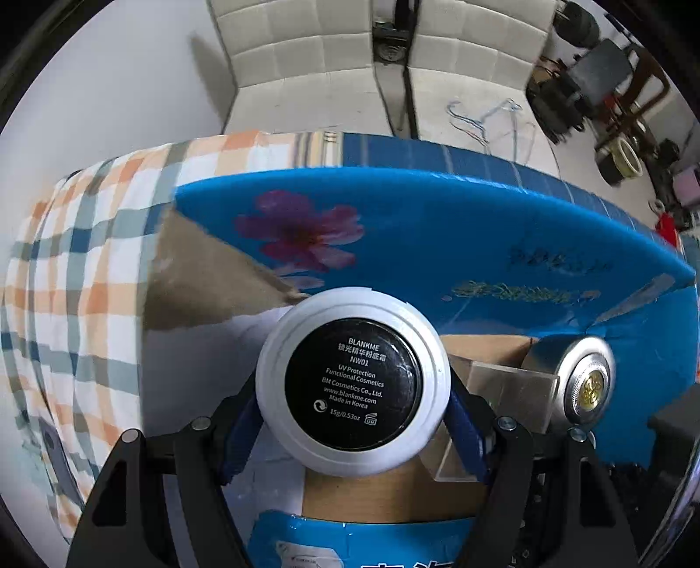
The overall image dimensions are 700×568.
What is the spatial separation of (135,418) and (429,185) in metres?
0.282

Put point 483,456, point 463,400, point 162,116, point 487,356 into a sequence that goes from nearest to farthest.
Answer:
1. point 483,456
2. point 463,400
3. point 487,356
4. point 162,116

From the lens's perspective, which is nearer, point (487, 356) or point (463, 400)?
point (463, 400)

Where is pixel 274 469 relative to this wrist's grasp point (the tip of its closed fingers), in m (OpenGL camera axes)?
(-0.051, -0.078, -0.015)

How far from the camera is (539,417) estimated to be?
109mm

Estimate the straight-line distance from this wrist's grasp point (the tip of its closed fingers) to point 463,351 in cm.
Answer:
8.4

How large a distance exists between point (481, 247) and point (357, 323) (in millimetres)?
55

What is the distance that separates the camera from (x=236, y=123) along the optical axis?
0.548 meters

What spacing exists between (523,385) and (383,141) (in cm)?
20.2

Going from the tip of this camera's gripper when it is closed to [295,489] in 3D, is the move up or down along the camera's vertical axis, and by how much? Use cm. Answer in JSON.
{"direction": "down", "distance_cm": 10.2}

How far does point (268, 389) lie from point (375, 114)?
0.649 m

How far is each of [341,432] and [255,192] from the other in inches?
3.24

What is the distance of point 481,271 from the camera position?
0.106 meters

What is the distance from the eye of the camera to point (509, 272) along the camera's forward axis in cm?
10.5

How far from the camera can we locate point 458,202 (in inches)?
2.92

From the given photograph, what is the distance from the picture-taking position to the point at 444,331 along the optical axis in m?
0.167

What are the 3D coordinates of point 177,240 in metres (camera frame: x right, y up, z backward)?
(-0.061, 0.020, -0.078)

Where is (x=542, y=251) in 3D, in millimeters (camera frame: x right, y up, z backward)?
(78, 19, -89)

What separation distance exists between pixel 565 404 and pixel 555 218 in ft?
0.368

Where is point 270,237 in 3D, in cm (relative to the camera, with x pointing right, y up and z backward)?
(-3.0, 2.2, -9.3)

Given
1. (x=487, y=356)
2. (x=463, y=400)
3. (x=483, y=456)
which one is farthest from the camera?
(x=487, y=356)

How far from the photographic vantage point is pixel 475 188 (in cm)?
7.1

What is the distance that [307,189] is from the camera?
73mm

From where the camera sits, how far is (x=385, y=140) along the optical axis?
19.5cm

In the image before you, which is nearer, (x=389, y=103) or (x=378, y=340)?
(x=378, y=340)

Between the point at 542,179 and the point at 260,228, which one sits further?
the point at 542,179

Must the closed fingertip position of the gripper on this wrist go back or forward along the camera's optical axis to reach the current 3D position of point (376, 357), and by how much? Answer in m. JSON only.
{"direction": "back", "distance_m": 0.042}
